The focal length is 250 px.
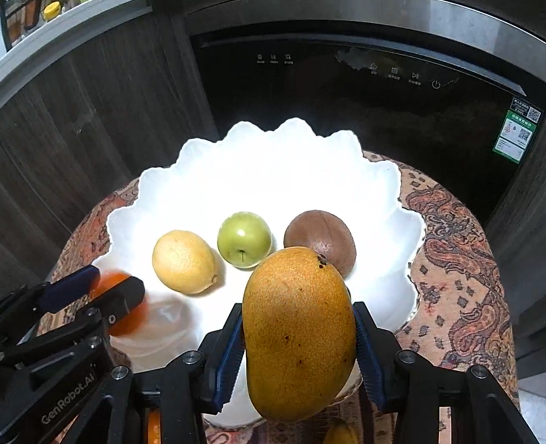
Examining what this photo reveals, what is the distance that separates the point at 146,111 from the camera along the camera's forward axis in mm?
449

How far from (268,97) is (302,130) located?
207 millimetres

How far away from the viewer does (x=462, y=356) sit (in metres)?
0.144

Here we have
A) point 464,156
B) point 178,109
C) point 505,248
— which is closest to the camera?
point 464,156

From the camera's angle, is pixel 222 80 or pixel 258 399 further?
pixel 222 80

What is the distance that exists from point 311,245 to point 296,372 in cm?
11.4

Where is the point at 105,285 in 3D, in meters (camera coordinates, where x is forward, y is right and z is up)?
(0.139, -0.114, -0.039)

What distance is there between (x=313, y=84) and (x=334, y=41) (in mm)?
84

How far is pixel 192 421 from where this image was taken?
46 millimetres

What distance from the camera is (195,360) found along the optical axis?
71 millimetres

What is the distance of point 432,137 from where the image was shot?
289 millimetres

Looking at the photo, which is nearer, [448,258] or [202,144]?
[448,258]

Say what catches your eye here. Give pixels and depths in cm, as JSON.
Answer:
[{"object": "scalloped white ceramic plate", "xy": [262, 172], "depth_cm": 28.1}, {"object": "large yellow-orange mango", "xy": [299, 333], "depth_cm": 8.6}]

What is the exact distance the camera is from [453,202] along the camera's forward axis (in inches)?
9.67

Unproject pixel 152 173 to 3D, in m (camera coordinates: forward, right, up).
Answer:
(0.263, -0.138, 0.056)

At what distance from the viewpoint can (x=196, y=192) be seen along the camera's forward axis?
28.1cm

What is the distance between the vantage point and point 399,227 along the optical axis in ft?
0.582

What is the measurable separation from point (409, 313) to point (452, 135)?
27.4 cm
